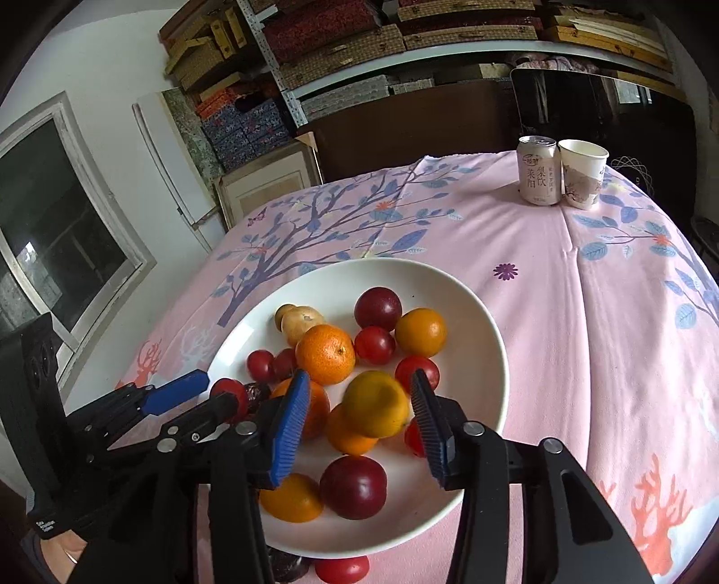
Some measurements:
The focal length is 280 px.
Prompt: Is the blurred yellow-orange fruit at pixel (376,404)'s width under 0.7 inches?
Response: no

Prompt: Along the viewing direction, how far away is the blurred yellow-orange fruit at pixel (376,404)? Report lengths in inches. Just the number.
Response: 5.5

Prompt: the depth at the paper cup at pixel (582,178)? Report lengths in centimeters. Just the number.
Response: 24.1

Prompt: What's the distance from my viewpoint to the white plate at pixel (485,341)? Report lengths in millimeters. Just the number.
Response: 175

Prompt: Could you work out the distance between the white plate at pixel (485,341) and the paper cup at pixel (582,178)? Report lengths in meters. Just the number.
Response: 0.280

